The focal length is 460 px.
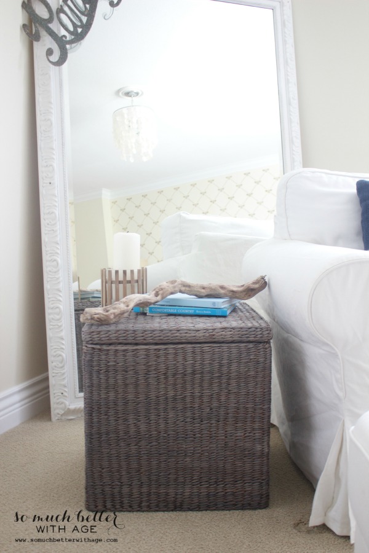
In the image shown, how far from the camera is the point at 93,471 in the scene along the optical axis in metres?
1.07

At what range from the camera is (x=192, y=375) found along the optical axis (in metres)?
1.05

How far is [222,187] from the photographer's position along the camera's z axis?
206 cm

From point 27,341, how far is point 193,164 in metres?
1.03

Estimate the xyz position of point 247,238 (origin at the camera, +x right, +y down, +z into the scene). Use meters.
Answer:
(0.26, -0.16, 1.88)

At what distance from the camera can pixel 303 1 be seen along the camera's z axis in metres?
2.28

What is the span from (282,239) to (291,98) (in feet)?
3.37

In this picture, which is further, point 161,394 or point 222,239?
point 222,239

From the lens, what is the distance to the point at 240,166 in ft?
6.82

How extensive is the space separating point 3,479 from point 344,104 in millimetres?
2161

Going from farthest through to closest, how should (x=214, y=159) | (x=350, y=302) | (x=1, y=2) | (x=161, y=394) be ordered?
(x=214, y=159) > (x=1, y=2) > (x=161, y=394) > (x=350, y=302)

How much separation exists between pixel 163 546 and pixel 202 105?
5.71ft

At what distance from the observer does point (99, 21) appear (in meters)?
1.92

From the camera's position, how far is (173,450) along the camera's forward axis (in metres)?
1.07

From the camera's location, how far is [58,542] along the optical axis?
0.99m

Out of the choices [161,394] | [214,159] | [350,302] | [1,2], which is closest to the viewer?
[350,302]

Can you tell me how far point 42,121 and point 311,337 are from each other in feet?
4.63

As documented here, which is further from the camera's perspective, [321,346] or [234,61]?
[234,61]

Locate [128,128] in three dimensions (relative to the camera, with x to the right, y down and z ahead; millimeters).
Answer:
(-241, -636, 1970)

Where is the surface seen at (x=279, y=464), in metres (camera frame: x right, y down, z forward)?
(0.28, 0.55, 1.34)

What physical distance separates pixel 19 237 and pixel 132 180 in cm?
53

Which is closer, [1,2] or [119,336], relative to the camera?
[119,336]

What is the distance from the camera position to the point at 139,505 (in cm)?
108
